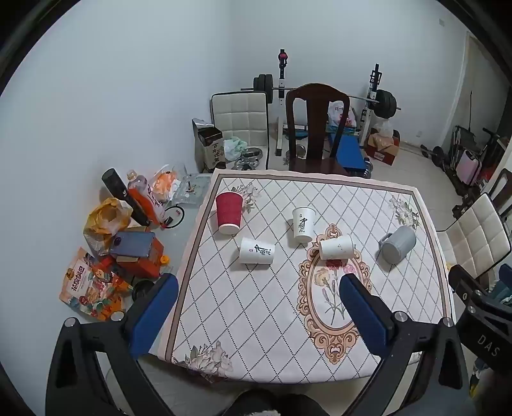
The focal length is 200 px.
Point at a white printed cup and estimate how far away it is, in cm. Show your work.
Position in the image: (303, 225)
Edge pixels: (304, 206), (304, 244)
Span in the image = 244 - 206 = 38 px
Physical span ≈ 10.7 cm
Depth = focal length · physical span / span in the image = 200 · 10.7 / 38 = 56.3 cm
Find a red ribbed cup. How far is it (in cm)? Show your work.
Position in the image: (228, 213)
Edge pixels: (230, 191), (230, 235)
Span in the image = 235 - 191 = 44 px
Physical span ≈ 13.2 cm
Depth = focal length · physical span / span in the image = 200 · 13.2 / 44 = 60.0 cm
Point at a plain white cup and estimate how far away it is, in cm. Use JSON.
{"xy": [336, 246], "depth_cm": 48.7}
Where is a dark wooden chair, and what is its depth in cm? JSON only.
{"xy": [315, 127], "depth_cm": 115.4}
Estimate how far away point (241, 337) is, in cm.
41.6
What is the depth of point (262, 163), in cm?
128.9
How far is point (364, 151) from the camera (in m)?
2.015
